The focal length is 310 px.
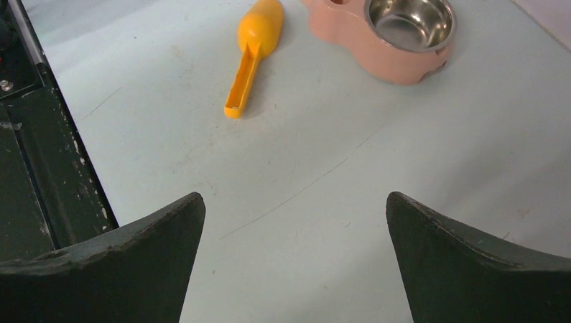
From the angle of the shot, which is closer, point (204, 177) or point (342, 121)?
point (204, 177)

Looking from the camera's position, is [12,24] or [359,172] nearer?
[359,172]

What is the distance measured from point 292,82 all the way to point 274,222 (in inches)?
7.96

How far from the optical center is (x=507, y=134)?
1.394 feet

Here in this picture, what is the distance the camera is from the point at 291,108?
0.432m

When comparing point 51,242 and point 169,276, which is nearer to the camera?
point 169,276

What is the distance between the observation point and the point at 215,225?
1.219 feet

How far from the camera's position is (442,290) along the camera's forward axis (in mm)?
92

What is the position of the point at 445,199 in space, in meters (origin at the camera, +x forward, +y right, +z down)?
(0.388, 0.205, 0.048)

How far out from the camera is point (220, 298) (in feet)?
1.124

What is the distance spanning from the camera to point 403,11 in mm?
474

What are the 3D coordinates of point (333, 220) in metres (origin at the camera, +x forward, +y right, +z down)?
(0.376, 0.059, 0.072)

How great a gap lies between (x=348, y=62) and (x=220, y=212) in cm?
28.5

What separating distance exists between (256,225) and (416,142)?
0.793 ft

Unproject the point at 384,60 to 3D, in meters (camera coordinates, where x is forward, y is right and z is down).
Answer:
(0.411, 0.133, -0.136)

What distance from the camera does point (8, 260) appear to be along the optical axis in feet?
1.142

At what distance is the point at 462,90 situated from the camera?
17.71 inches

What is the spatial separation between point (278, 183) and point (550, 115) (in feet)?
1.356

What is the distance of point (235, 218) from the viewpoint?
1.230 feet

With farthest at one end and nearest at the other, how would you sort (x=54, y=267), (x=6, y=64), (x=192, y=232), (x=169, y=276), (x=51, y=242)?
(x=6, y=64)
(x=51, y=242)
(x=192, y=232)
(x=169, y=276)
(x=54, y=267)

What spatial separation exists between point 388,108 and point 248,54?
0.704ft

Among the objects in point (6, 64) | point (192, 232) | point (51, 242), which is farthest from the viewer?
point (6, 64)

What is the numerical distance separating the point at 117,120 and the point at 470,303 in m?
0.447
